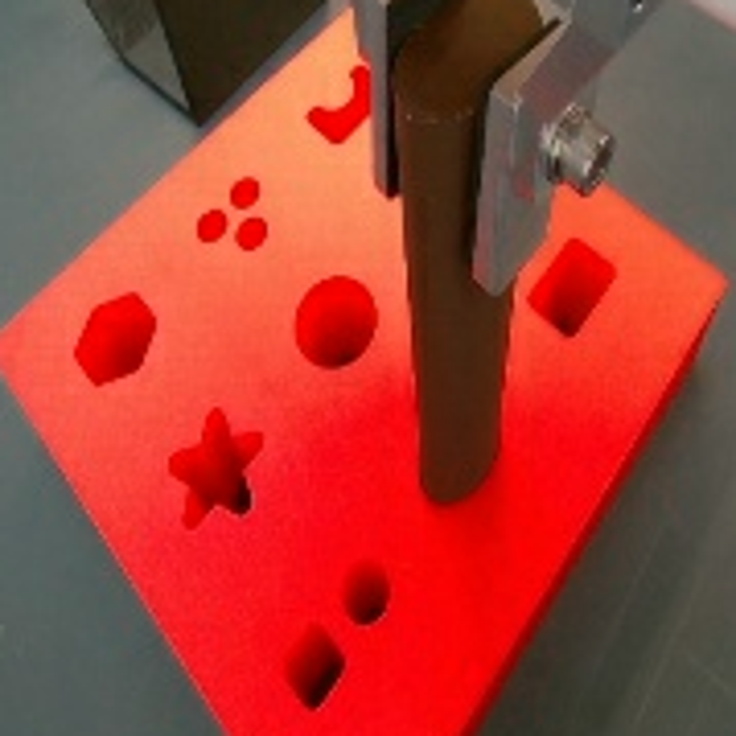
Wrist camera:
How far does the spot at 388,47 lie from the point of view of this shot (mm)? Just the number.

126

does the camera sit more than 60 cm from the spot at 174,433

no

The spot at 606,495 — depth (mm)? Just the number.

239

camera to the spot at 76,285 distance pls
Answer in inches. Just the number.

11.7

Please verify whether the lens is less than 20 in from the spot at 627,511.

yes

